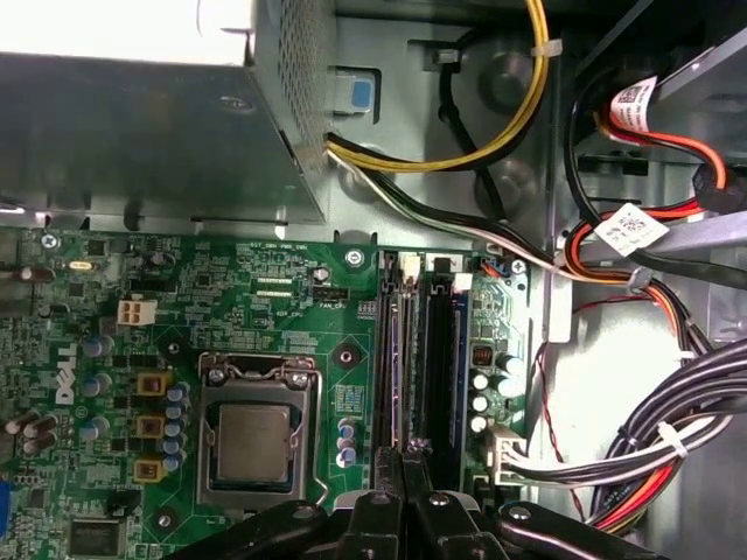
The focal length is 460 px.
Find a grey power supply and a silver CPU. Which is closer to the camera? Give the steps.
Grey power supply: pixel (141, 117), depth ≈ 8.3 cm
Silver CPU: pixel (255, 443), depth ≈ 19.5 cm
Depths: 8.3 < 19.5
Closer: grey power supply
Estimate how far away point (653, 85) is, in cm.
14.5
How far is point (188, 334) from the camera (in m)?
0.201
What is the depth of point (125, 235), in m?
0.202
